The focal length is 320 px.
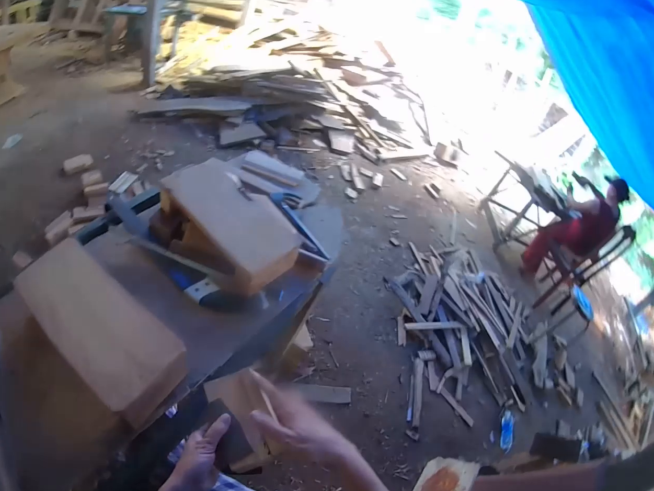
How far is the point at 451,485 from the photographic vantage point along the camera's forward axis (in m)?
0.932

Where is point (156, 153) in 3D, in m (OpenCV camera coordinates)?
(-1.079, -0.598, 1.792)

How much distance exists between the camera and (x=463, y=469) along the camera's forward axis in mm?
963

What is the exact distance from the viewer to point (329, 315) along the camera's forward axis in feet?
4.875

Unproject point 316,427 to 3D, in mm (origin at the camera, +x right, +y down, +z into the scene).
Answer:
(-8, 232, 366)

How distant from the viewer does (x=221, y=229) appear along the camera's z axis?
62.1 centimetres

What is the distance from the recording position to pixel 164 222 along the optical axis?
0.662 m

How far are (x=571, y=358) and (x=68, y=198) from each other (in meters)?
3.907

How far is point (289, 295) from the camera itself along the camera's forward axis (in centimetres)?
68.0

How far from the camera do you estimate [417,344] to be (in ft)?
5.111

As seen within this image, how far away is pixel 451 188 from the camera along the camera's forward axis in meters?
2.891

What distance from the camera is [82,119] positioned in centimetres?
174.7

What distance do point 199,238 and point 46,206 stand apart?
131.1cm

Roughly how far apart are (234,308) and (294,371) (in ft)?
2.214

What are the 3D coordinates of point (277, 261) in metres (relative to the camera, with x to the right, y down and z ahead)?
(-0.095, 0.030, 0.619)

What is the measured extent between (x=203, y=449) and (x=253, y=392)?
0.364ft
